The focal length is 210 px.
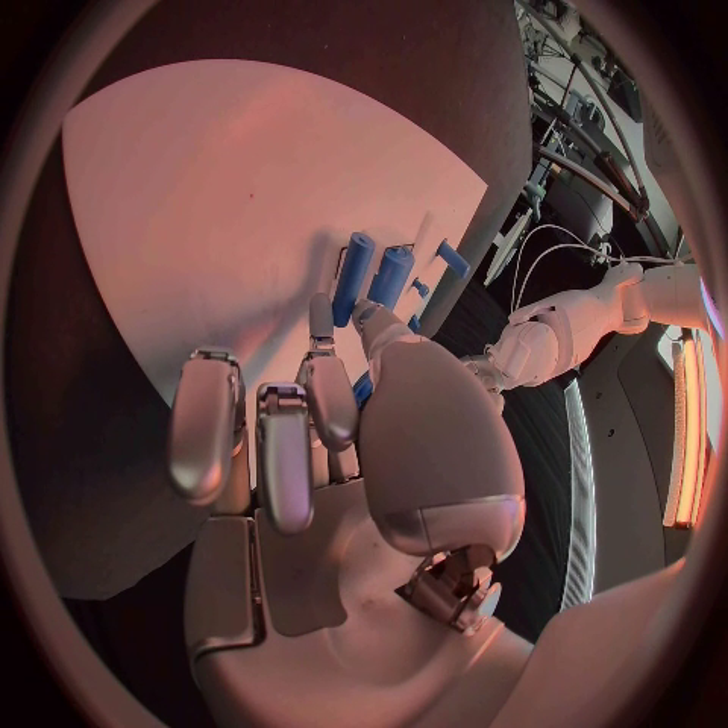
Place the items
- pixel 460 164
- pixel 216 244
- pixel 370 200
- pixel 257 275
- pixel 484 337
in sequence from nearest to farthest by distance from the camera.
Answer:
pixel 216 244 → pixel 257 275 → pixel 370 200 → pixel 460 164 → pixel 484 337

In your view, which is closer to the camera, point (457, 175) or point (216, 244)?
point (216, 244)

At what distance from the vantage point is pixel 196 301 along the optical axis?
7.3 cm

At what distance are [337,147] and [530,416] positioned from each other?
6.709 feet

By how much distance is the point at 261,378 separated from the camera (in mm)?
145

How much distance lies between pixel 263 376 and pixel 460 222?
0.283 metres

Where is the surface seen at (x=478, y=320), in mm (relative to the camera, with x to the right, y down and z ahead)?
(1127, -323, 1713)

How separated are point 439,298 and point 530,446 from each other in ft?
5.091

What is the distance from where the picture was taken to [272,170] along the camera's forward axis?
0.212ft

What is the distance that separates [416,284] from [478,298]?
2.175m

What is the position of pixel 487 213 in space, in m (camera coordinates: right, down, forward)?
(0.253, -0.238, 0.312)

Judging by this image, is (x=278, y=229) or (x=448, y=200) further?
(x=448, y=200)

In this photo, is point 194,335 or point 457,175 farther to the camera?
point 457,175

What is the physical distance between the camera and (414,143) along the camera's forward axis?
0.102 m

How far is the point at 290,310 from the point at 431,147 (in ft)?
0.464

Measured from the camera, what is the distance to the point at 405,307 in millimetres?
273

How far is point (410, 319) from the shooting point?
0.323m

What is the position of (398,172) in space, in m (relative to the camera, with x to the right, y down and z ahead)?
(0.026, -0.102, 0.111)

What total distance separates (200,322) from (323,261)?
76 mm

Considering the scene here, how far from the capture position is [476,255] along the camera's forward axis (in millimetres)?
475

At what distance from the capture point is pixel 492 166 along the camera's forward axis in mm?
200

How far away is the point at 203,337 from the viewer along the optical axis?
8.6 cm

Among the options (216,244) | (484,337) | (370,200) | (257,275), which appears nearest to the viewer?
(216,244)
